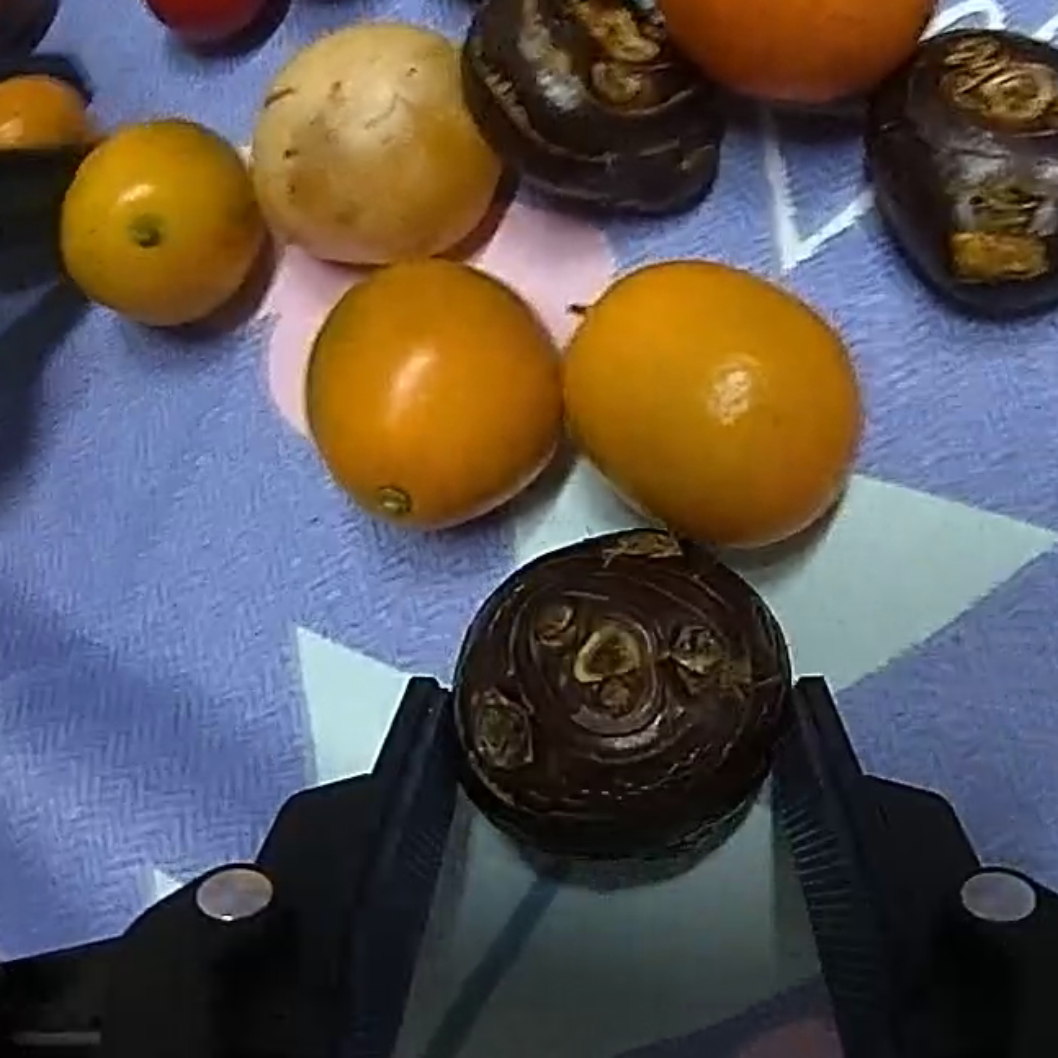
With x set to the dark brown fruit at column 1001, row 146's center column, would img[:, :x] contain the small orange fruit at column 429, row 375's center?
yes
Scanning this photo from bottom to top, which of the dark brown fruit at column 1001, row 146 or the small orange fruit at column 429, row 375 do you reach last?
the dark brown fruit
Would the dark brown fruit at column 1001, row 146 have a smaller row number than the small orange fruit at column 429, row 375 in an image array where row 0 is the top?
yes
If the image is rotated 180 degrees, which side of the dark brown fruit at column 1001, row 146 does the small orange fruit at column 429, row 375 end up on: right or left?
right
